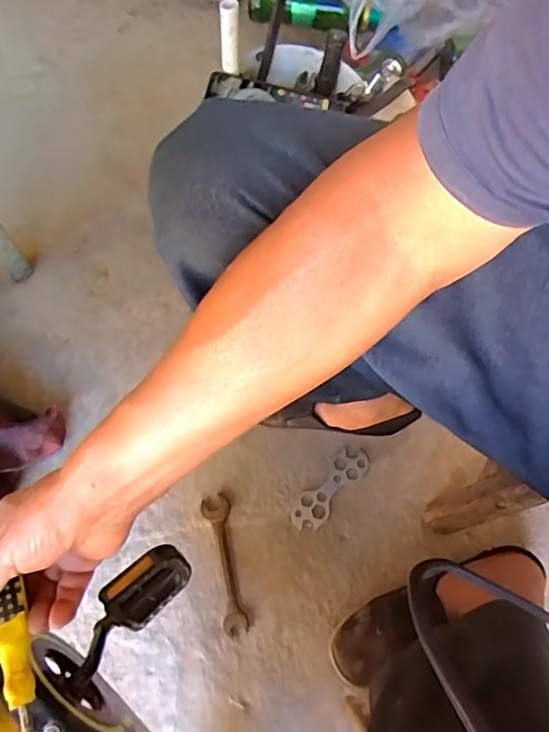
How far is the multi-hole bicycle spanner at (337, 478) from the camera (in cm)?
66.9
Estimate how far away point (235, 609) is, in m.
0.630
